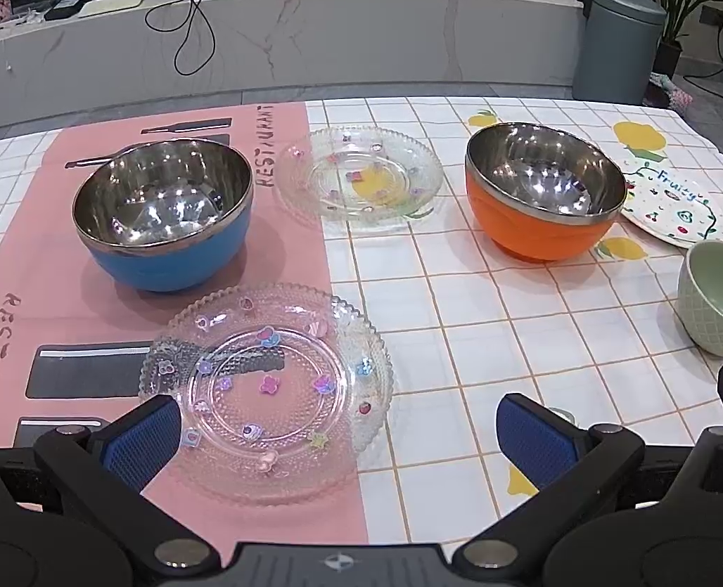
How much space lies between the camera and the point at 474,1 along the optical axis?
140.5cm

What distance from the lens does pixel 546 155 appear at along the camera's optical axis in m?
0.410

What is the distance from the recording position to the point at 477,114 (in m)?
0.578

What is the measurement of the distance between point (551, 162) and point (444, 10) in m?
1.260

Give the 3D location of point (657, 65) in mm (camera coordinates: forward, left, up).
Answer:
(1613, -1129, 842)

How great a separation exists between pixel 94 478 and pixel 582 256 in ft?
1.353

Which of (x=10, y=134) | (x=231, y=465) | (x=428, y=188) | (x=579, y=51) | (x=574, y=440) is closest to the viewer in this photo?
(x=574, y=440)

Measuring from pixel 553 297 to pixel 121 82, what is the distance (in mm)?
1480

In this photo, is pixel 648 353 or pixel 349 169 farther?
pixel 349 169

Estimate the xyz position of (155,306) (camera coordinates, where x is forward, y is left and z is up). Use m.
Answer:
(0.355, 0.147, -0.010)

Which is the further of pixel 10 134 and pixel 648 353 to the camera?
pixel 10 134

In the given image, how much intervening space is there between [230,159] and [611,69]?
4.944 feet

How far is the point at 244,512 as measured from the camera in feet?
0.847

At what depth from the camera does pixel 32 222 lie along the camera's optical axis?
0.417 meters

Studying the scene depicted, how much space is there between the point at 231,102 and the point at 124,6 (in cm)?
44.8

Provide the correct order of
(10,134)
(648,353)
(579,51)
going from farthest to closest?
(579,51) > (10,134) > (648,353)

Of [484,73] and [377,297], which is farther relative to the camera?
[484,73]

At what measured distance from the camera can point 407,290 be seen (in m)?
0.378

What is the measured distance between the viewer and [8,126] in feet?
4.541

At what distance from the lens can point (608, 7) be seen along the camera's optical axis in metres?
1.303

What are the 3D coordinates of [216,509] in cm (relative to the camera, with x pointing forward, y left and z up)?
(25.8, 7.7, -11.7)

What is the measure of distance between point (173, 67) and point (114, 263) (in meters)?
1.325

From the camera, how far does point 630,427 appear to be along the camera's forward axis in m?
0.300
